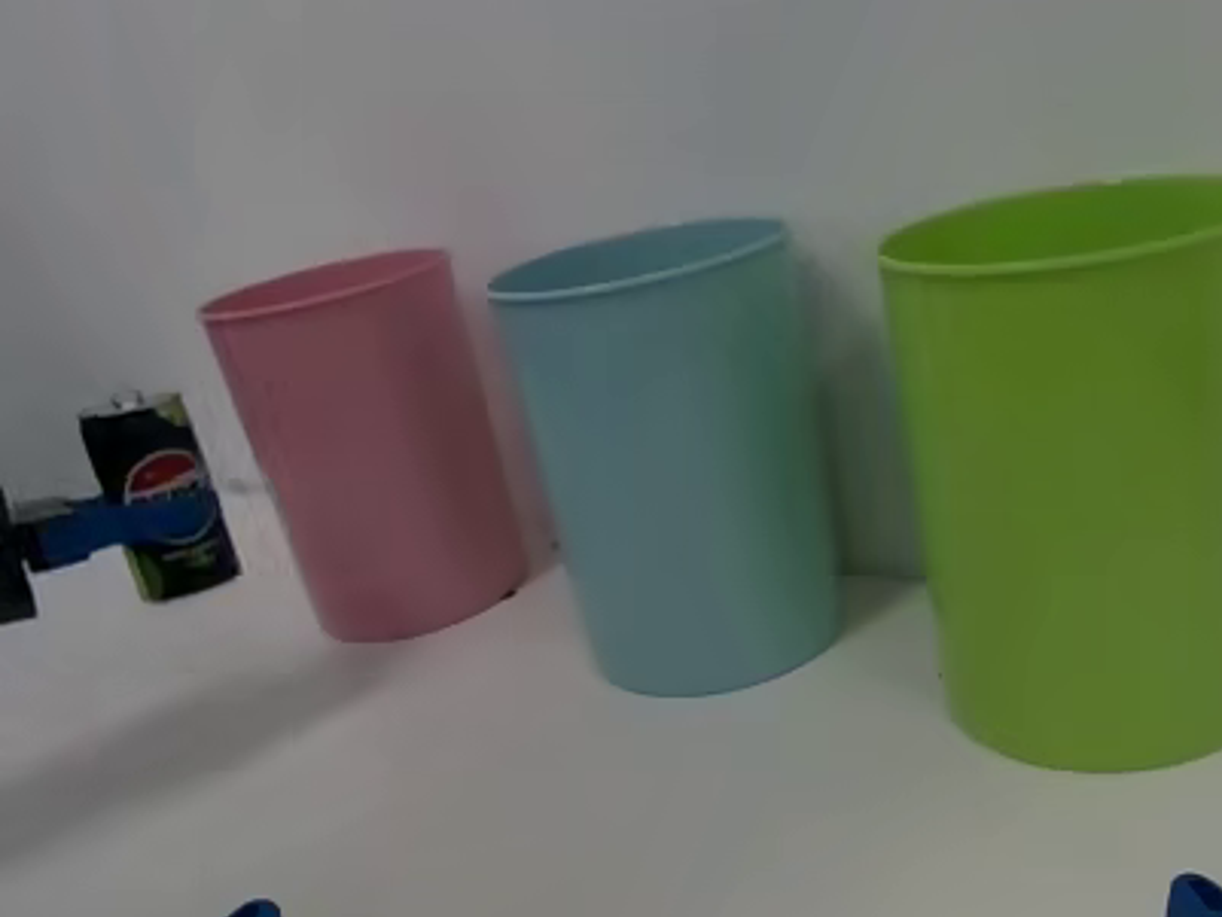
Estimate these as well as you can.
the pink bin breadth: 0.146 meters
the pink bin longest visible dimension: 0.272 meters
